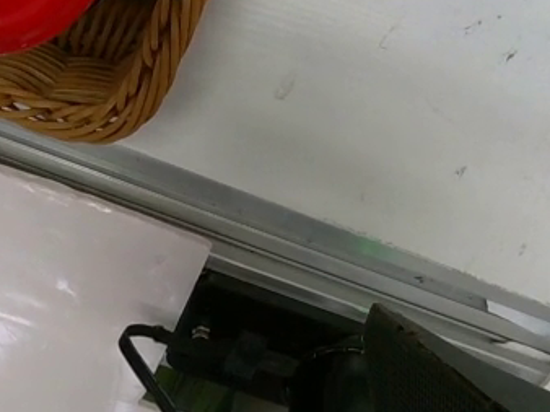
From where this photo was taken, how far away is the spot at (x=196, y=173), in mm?
Answer:
about 317 mm
What's the z-distance of the spot at (x=282, y=372) from the camera, in mm?
Answer:
about 370 mm
Any idea how far the spot at (x=101, y=245) is from the spot at (x=547, y=160), in mm?
Answer:
about 222 mm
Estimate how far from the lens the spot at (x=65, y=183) is. (Unit: mm)
Answer:
about 323 mm
Quick one: depth of the spot at (x=33, y=241), in mm?
Answer:
about 332 mm
